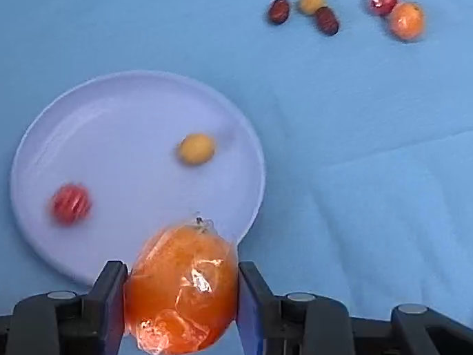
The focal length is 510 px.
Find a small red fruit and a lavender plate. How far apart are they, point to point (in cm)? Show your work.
Small red fruit: pixel (71, 204), depth ≈ 37.8 cm
Lavender plate: pixel (128, 130), depth ≈ 43.8 cm
Offset across the image ≈ 6.8 cm
Depth offset = 43.8 − 37.8 = 6.0 cm
Total distance = √(offset across the image² + depth offset²) = √(6.8² + 6.0²) = 9.1 cm
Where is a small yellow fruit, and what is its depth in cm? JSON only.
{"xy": [195, 150], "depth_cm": 41.5}
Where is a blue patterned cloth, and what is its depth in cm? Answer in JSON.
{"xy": [403, 137], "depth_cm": 44.9}
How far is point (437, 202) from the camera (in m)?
0.409
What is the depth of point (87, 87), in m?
0.443
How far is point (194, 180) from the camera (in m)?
0.414
